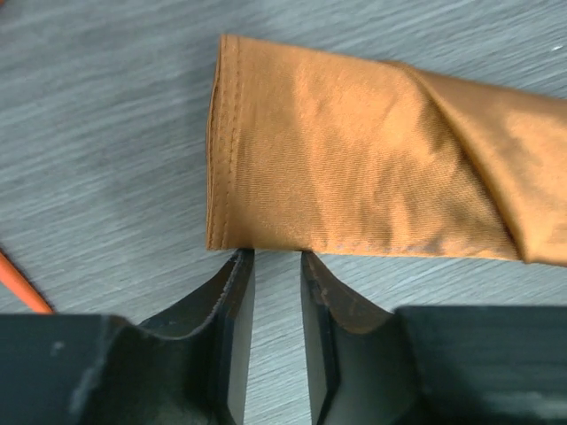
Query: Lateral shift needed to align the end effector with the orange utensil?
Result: My estimate is 112 mm left.
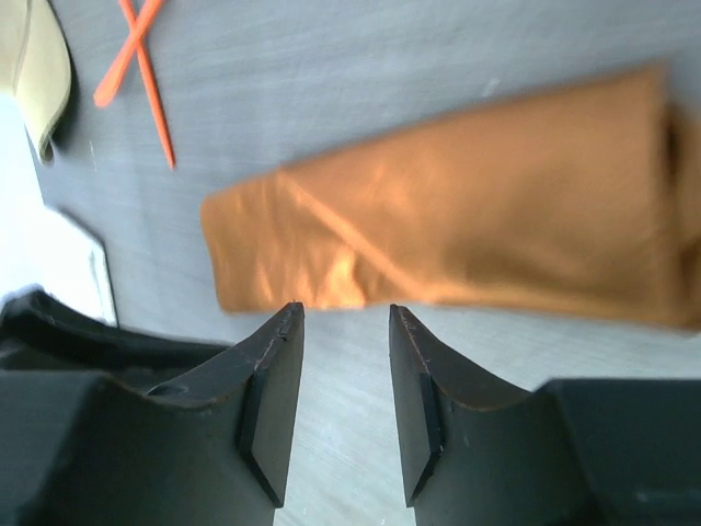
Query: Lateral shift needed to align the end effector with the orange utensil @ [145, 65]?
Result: My estimate is 157 mm left.
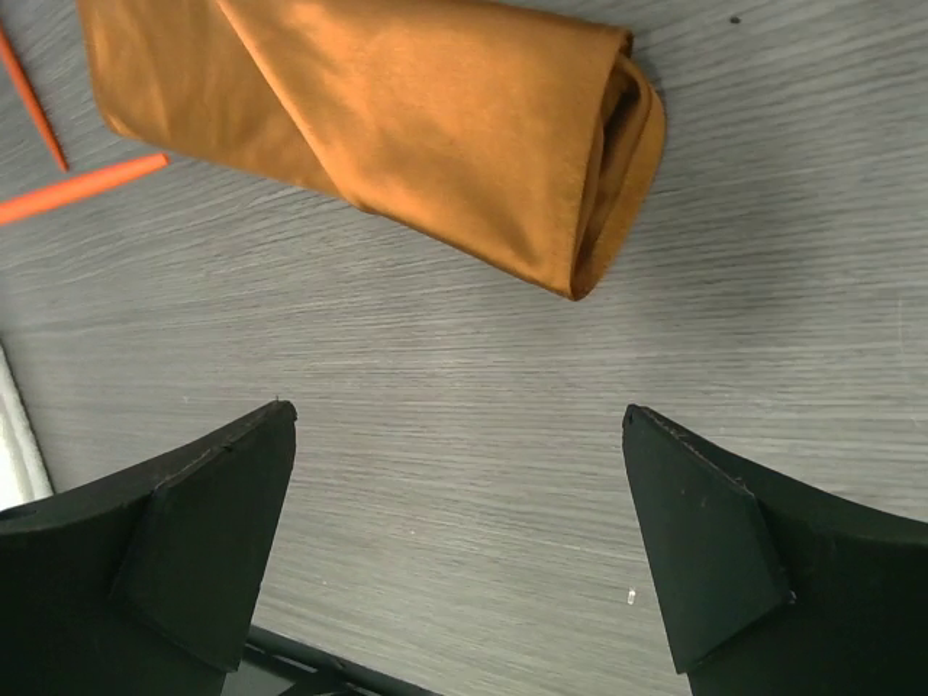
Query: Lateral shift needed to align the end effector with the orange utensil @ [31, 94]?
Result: My estimate is 260 mm left.
